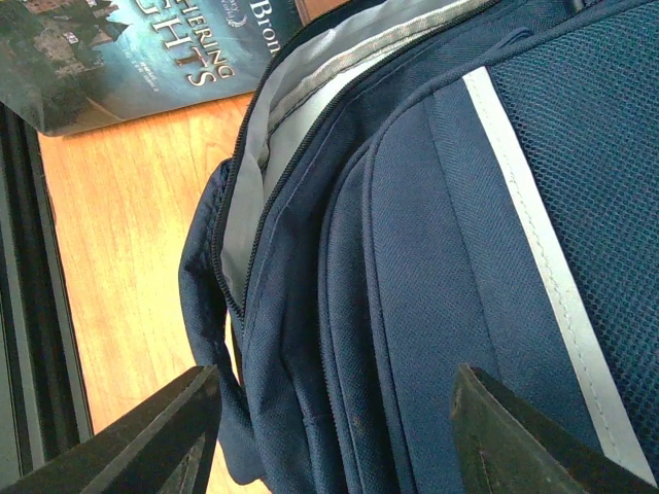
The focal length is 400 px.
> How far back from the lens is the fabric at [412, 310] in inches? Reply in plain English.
The fabric at [412, 310] sits about 5.4 inches away.
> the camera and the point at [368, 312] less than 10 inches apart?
Yes.
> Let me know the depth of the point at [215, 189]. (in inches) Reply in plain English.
About 7.6 inches.
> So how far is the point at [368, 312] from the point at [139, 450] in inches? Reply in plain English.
~4.0 inches
